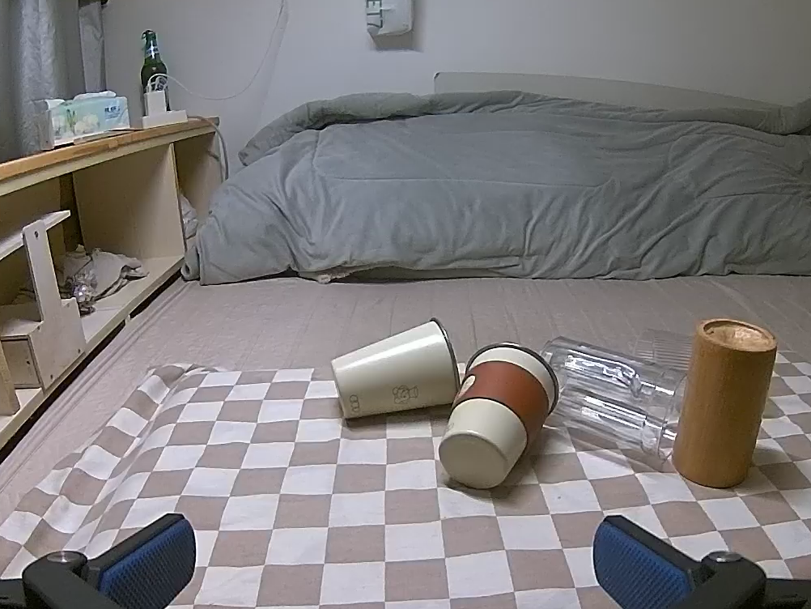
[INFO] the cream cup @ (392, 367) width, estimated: 6.7 centimetres
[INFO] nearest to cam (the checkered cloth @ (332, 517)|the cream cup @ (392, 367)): the checkered cloth
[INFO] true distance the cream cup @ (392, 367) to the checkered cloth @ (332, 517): 15.5 centimetres
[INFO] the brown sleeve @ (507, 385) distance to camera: 46.8 centimetres
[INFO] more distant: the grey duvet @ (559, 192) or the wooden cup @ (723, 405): the grey duvet
